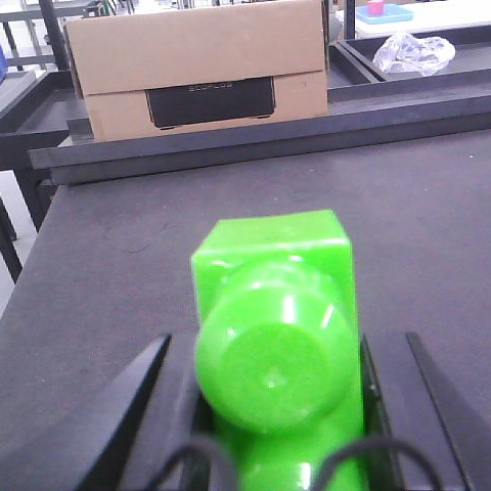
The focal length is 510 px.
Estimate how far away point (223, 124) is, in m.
1.043
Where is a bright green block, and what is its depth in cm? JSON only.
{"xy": [276, 308], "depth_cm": 8.6}
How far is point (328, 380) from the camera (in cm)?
8.4
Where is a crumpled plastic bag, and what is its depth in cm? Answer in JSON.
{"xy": [409, 51], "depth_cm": 189.7}
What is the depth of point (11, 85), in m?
1.804
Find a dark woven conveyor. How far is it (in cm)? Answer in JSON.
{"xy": [476, 225], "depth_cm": 80.1}
